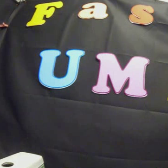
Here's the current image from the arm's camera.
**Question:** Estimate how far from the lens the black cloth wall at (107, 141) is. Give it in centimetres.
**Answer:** 86.7 centimetres.

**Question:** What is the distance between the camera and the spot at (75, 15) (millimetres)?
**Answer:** 1162 millimetres.

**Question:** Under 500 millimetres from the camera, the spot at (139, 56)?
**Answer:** No.

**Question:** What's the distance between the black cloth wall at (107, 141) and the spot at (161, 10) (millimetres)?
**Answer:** 1276 millimetres.

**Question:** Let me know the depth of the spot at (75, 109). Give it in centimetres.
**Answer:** 94.6 centimetres.

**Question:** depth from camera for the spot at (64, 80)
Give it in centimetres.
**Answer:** 101.1 centimetres.

